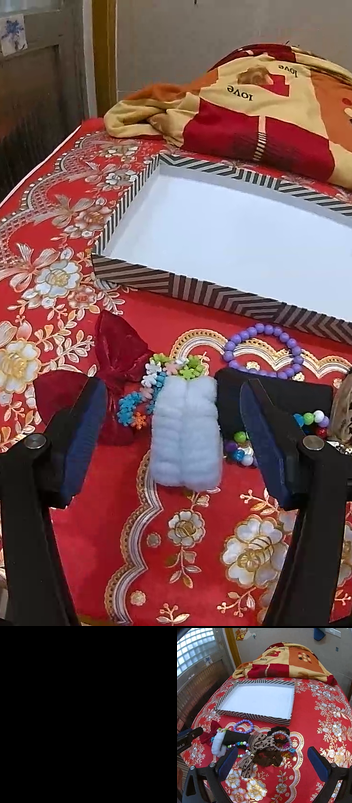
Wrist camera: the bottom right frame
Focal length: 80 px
**How far into the scene is the red velvet bow @ (209, 734), counting from the camera, in millimeters?**
265

**Is the striped box tray @ (249, 717) more distant from the camera than 500 mm? True or false?**
false

**am i right that the folded patchwork blanket @ (283, 664) is further from camera than the white fluffy scrunchie @ (217, 743)
True or false?**
true

**Give the depth of the brown scrunchie @ (270, 758) relative to the camera. I need it in millimeters.**
190

**Find the real distance, not the image one, between the brown scrunchie @ (270, 758) and the leopard bow @ (261, 742). I need it in millimeters.**
50

**How far back from the lens is the leopard bow @ (261, 742), in millimeters?**
184

